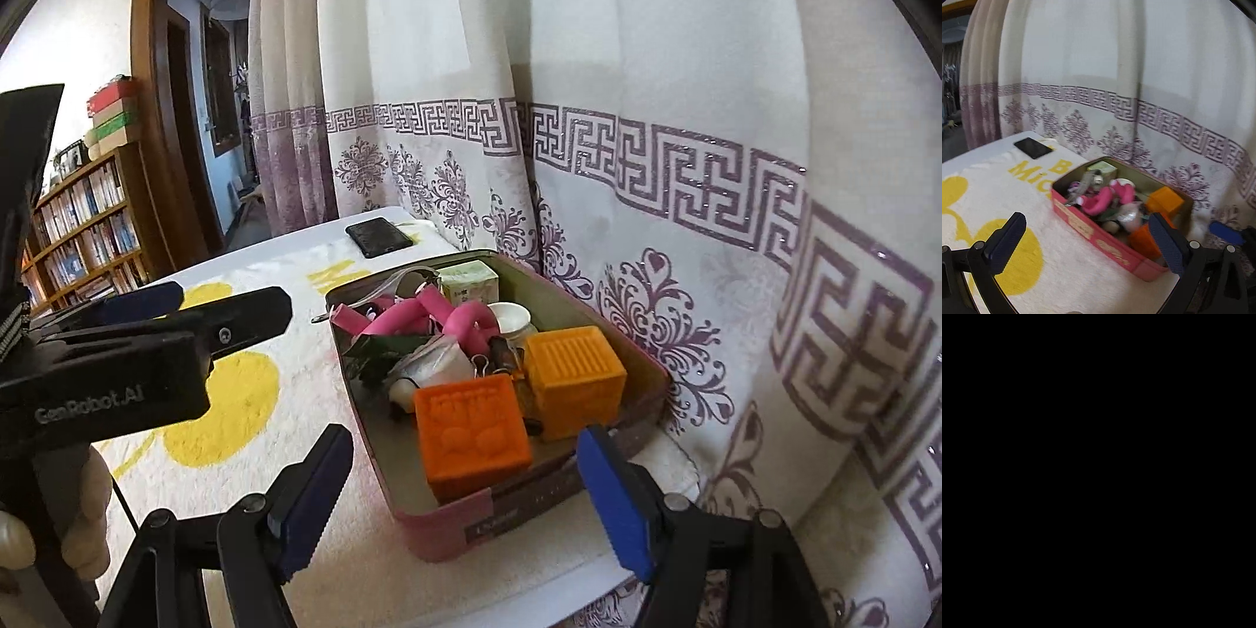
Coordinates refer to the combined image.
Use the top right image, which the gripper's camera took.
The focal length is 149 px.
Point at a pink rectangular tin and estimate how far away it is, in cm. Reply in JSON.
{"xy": [1097, 238], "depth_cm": 20.7}
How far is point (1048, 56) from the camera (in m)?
0.37
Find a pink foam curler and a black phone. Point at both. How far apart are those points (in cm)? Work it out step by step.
Pink foam curler: pixel (1102, 197), depth ≈ 22.6 cm
Black phone: pixel (1033, 147), depth ≈ 49.8 cm
Offset in the image plane ≈ 24.5 cm
Depth offset = 49.8 − 22.6 = 27.2 cm
Distance = √(offset in the image plane² + depth offset²) = √(24.5² + 27.2²) = 36.6 cm
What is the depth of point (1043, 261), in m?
0.19
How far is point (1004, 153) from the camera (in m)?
0.47
